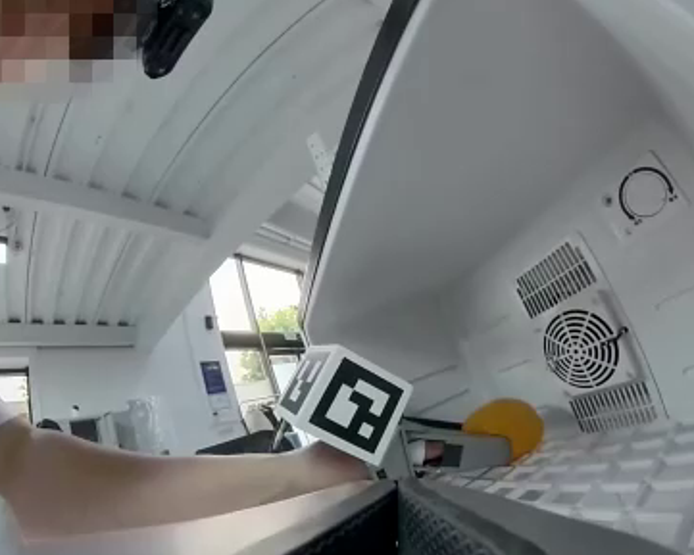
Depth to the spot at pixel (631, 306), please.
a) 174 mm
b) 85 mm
a)
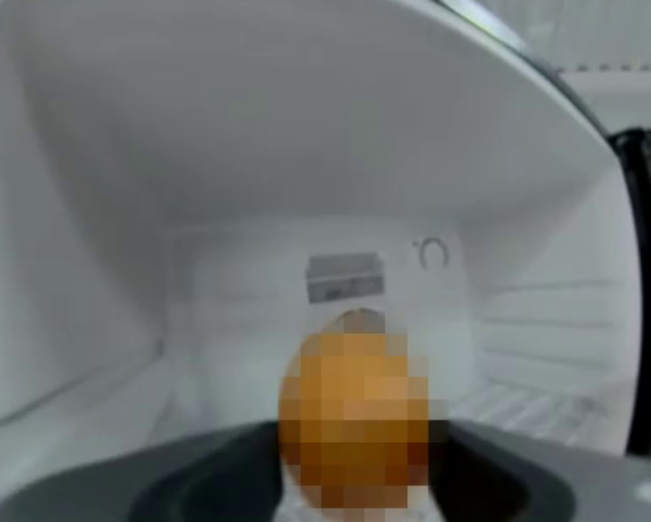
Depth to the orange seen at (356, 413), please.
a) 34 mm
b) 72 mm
b)
